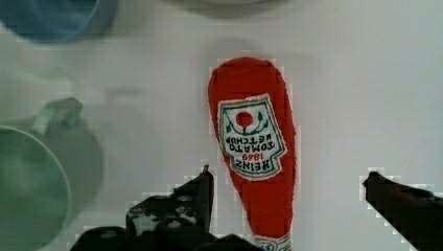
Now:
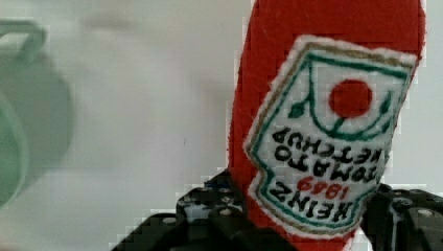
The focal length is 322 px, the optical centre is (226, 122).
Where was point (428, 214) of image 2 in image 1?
on the gripper
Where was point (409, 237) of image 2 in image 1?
on the gripper
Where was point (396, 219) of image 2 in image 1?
on the gripper
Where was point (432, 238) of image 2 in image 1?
on the gripper
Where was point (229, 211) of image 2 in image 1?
on the gripper
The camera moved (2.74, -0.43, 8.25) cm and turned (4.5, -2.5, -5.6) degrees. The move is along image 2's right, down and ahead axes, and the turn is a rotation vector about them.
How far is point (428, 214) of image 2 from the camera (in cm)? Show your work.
In image 1: it moves with the camera, so can't triangulate
Estimated depth: about 10.8 cm
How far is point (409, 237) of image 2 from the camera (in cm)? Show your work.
In image 1: it moves with the camera, so can't triangulate
Estimated depth: about 10.5 cm
